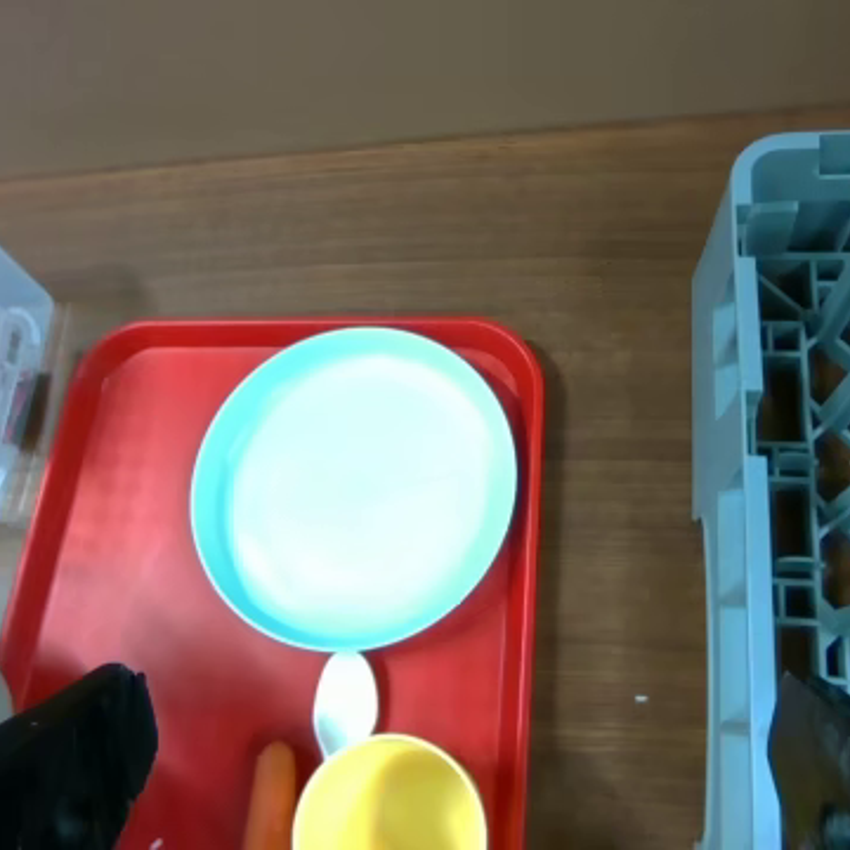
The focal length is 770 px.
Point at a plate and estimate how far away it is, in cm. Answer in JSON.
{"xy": [357, 456], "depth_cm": 44.4}
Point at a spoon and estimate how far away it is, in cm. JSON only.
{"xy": [348, 683], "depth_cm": 39.1}
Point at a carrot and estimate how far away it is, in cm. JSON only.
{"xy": [275, 787], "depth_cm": 37.3}
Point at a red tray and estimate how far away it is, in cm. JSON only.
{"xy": [116, 600], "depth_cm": 44.1}
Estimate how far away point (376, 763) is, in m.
0.341
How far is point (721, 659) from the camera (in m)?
0.325
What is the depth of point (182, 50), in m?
0.464
